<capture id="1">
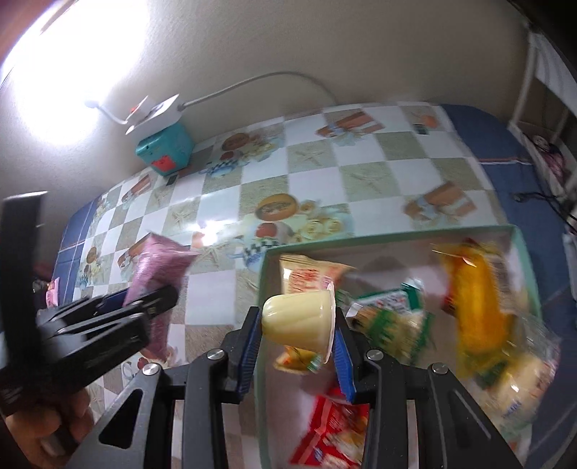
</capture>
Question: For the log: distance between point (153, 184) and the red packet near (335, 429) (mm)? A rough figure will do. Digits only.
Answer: 470

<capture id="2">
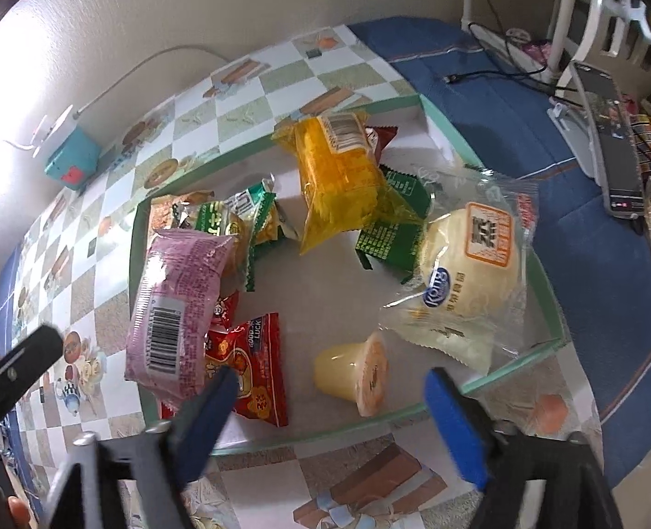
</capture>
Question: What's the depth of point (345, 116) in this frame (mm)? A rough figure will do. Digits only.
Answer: 168

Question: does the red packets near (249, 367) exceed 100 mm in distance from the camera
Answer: yep

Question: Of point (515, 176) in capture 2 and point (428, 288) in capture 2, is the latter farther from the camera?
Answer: nope

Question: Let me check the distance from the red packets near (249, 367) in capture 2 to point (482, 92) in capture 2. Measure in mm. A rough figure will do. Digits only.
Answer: 362

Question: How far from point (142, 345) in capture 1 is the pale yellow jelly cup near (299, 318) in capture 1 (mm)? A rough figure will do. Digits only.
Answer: 93

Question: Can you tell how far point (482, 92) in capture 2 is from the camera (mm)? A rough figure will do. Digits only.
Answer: 249

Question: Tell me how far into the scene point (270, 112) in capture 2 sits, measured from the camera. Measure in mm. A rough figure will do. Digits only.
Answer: 284

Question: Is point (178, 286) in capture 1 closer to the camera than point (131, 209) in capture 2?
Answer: yep

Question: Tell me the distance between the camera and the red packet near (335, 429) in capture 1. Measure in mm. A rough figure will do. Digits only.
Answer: 121

